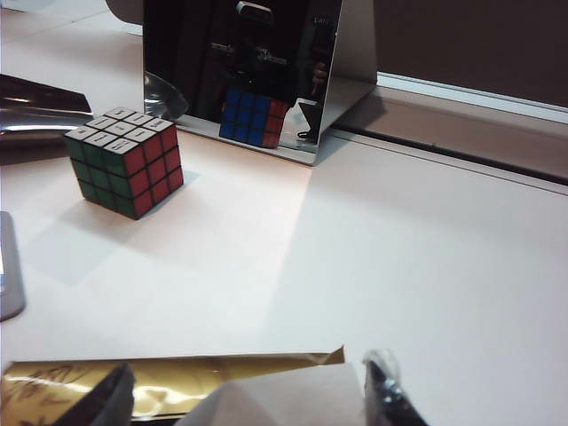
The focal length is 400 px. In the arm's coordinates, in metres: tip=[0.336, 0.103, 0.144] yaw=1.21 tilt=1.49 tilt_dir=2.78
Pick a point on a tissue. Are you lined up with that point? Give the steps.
Tissue: at (284, 398)
Where the gripper would land if it went straight down: (252, 393)
Offset right in the picture: about 0.008 m
Offset up in the picture: about 0.002 m
Picture right, in the arm's axes = (cos(yaw), sin(yaw)) = (cos(1.21), sin(1.21)) = (0.353, 0.936)
Picture up, in the arm's axes = (-sin(yaw), cos(yaw)) = (-0.936, 0.353)
Move = offset right * picture right + offset up * picture up = 0.008 * (0.353, 0.936) + 0.002 * (-0.936, 0.353) = (0.001, 0.008) m
Target = tip + move = (0.336, 0.103) + (0.001, 0.008) = (0.337, 0.111) m
Length of the move = sqrt(0.001^2 + 0.008^2) = 0.008 m
Lined up (within 0.02 m)? 0.008 < 0.02, so yes
